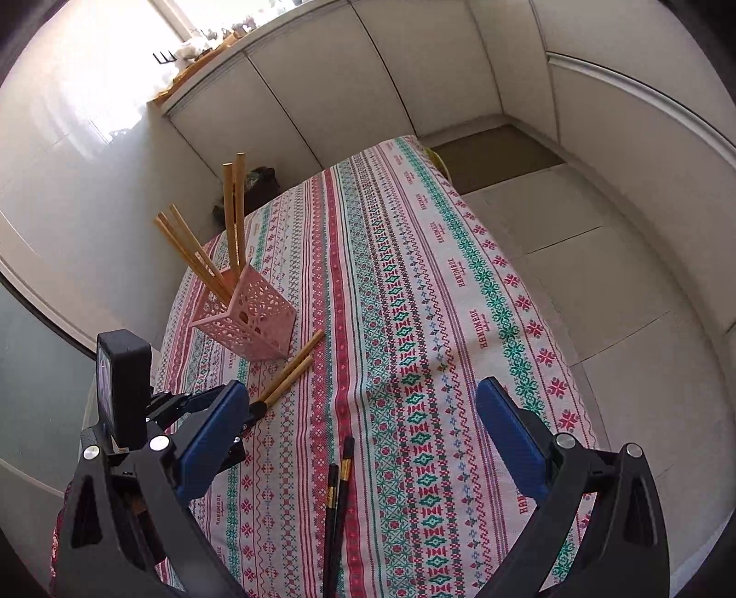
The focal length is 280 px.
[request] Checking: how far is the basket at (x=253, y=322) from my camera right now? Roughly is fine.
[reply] 11in
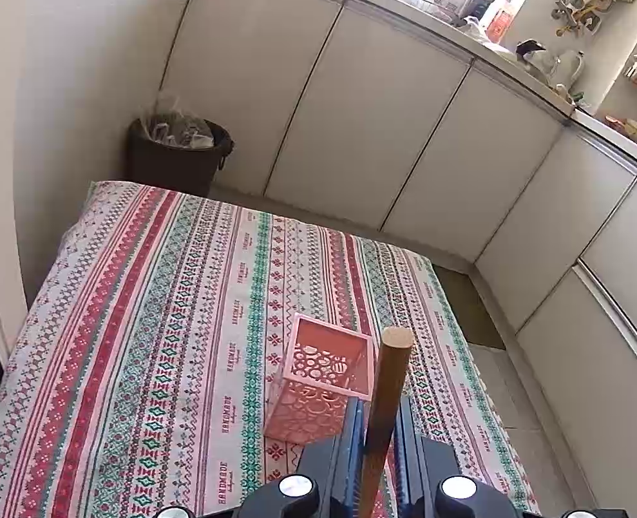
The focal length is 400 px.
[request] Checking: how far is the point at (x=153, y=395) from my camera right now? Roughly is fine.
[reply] 13in
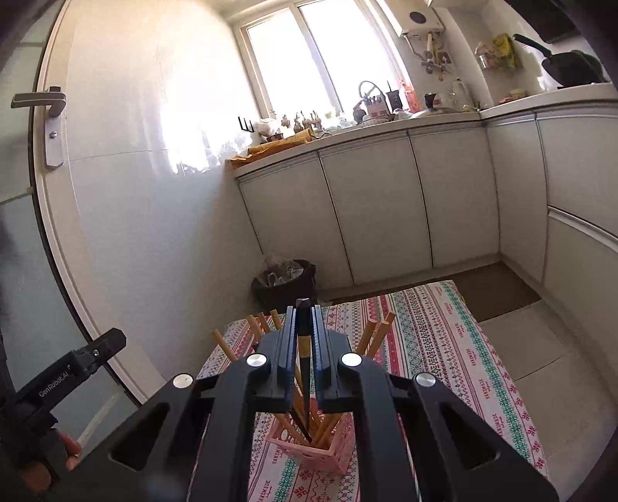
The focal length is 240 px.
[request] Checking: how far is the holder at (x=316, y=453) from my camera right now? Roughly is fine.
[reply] 7in
